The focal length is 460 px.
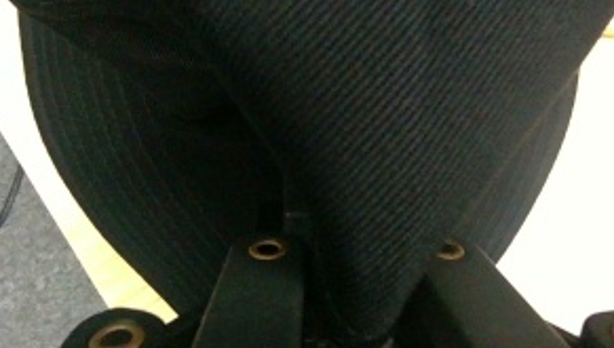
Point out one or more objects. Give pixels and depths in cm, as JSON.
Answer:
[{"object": "dark fabric", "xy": [315, 68], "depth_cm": 5.8}]

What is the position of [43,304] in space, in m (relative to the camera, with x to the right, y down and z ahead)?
(-0.518, 0.257, 0.879)

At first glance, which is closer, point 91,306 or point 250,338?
point 250,338

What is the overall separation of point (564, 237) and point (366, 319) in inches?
9.87

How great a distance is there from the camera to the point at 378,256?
0.068m

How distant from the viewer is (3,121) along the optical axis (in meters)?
0.272

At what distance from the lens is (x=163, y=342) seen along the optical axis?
6.1 centimetres

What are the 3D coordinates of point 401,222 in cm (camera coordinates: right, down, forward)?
(1.3, 0.7, 6.6)

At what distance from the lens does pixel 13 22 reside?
0.905ft

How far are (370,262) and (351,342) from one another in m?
0.019

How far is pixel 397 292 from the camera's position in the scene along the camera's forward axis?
2.83 inches

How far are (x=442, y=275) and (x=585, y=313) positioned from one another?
25.5 cm

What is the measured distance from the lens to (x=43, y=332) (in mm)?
877

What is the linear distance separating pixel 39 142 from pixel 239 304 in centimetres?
26.1

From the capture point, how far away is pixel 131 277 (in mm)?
270

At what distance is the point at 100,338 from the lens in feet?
0.200

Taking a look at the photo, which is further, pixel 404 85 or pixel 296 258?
pixel 296 258

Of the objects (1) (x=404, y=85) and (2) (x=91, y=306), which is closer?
(1) (x=404, y=85)
